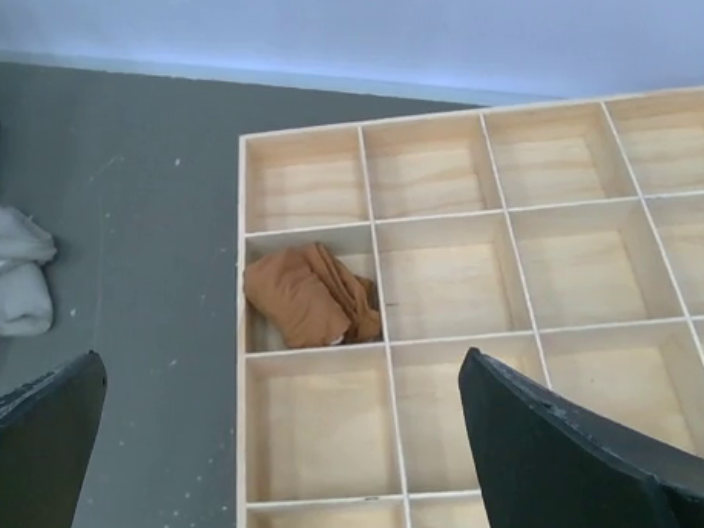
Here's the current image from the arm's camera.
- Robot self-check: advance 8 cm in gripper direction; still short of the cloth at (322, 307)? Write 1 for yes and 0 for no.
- 1
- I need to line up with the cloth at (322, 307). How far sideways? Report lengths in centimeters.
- It comes to 2.4 cm to the right.
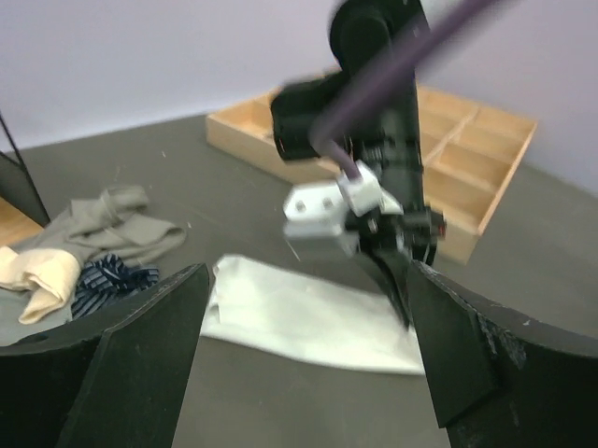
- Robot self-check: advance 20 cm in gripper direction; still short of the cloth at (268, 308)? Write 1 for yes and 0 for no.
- 0
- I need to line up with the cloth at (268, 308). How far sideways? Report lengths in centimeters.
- It comes to 3.7 cm to the left.
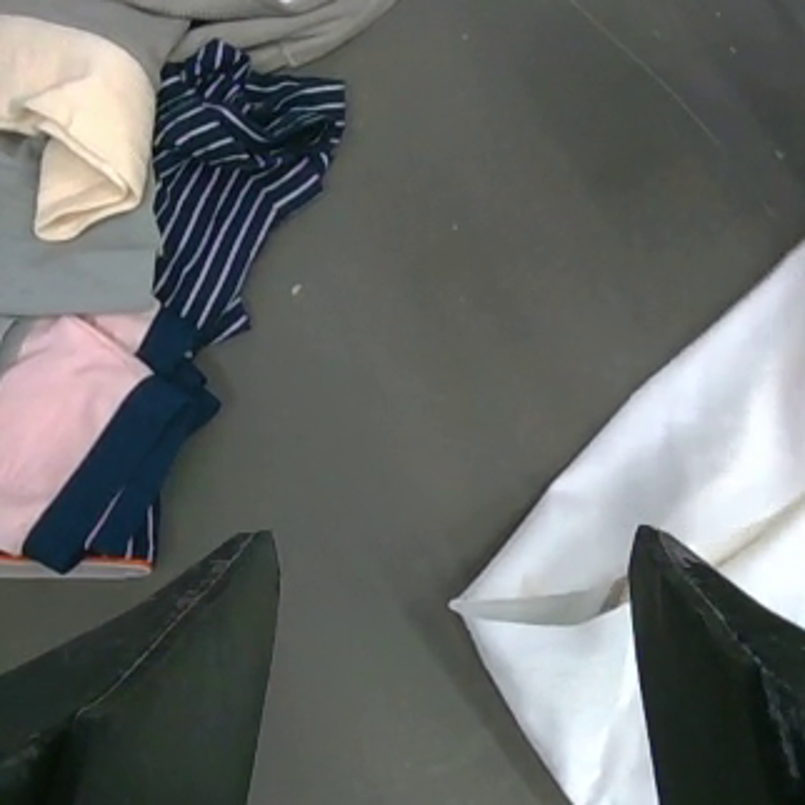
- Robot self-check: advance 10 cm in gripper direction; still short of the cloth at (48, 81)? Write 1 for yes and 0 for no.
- 1
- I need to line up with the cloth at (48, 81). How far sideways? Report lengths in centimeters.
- It comes to 13.0 cm to the left.
